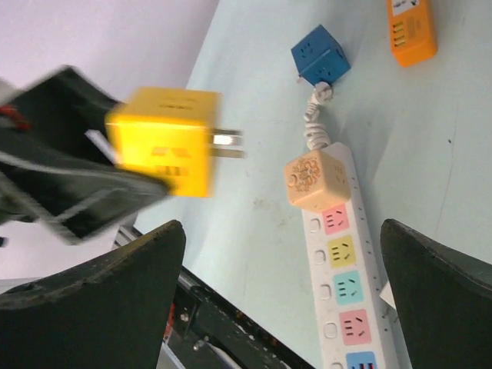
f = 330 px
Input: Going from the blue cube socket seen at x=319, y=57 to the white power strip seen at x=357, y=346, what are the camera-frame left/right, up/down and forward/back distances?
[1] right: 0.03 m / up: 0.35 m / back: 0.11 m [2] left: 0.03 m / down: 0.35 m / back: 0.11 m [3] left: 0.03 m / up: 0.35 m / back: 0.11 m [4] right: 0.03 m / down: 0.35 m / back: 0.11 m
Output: [4]
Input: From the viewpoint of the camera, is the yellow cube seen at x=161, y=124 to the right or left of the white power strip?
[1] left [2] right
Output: [1]
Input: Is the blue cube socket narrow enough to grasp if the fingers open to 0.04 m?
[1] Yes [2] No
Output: [2]
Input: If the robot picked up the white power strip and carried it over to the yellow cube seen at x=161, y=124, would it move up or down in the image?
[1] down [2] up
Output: [2]
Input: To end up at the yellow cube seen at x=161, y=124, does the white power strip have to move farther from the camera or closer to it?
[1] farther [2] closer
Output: [2]
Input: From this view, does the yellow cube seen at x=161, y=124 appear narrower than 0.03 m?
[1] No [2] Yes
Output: [1]
